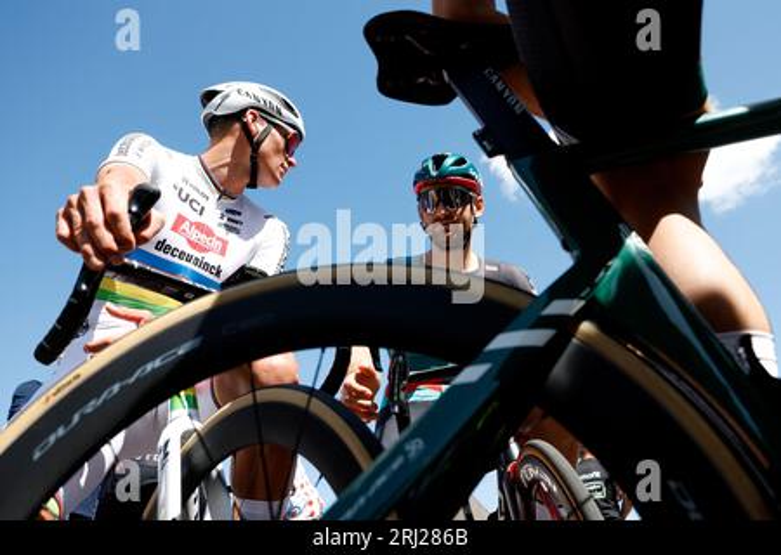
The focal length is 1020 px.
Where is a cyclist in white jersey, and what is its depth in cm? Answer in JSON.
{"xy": [190, 259], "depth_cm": 297.5}
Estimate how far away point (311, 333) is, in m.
1.698
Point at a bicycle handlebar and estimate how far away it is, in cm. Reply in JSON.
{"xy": [89, 287], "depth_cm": 187.0}
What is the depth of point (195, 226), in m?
3.033
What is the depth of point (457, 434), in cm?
152.6
